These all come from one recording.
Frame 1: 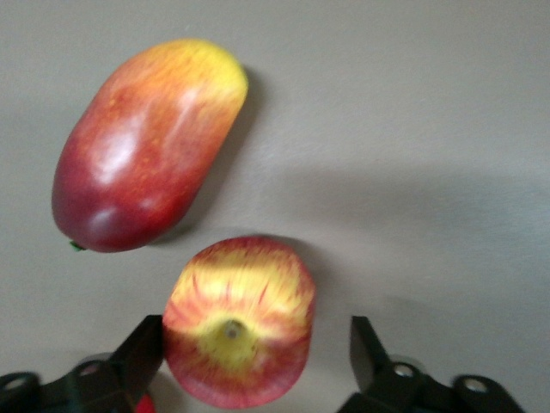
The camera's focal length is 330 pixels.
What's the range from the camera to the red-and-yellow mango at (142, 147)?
~14.4 centimetres

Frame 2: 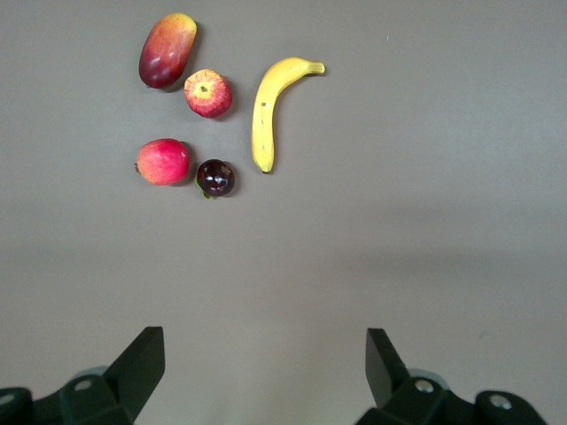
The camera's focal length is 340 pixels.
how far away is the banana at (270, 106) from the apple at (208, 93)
~9.4 centimetres

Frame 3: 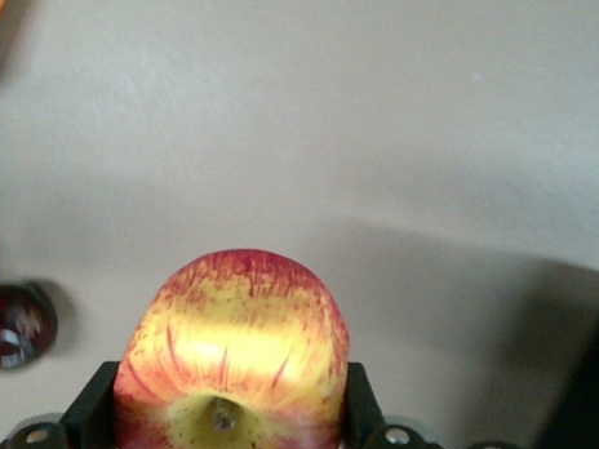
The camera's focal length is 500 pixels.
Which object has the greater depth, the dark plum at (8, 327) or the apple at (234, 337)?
The dark plum

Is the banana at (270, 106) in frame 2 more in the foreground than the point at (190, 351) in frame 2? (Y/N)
Y

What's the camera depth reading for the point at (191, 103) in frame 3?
~32.9 centimetres

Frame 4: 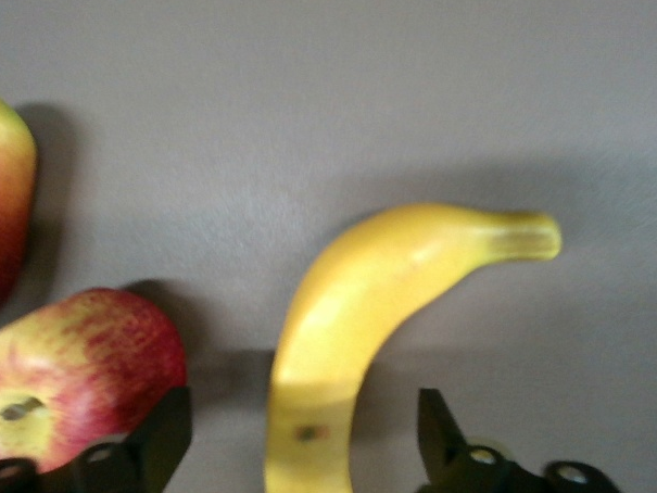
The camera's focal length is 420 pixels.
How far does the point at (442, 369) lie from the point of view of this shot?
~17.3 centimetres

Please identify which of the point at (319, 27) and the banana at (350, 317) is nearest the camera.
The banana at (350, 317)

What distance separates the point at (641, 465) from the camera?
~16.2 centimetres

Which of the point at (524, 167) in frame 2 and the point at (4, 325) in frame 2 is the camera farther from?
The point at (4, 325) in frame 2

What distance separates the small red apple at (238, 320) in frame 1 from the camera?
~13.2 centimetres

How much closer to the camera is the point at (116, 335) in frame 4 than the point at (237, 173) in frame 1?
4.4 centimetres

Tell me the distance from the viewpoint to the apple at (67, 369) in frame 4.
~13.1 centimetres

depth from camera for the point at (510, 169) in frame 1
~16.8 centimetres

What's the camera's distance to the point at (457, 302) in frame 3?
~34.7 centimetres

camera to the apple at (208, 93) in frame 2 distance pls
~50.6 centimetres

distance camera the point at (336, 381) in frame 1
~19.1 centimetres

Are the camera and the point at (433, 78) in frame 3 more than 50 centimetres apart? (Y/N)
N

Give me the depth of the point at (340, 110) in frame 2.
~55.8 centimetres

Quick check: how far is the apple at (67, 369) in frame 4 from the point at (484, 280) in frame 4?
~15.2 centimetres

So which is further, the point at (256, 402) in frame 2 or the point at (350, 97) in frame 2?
The point at (256, 402) in frame 2

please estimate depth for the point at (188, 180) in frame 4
~18.6 centimetres

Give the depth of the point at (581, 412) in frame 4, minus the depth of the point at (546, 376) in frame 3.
-18.9 centimetres

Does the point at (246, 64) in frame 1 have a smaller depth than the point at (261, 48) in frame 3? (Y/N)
Y

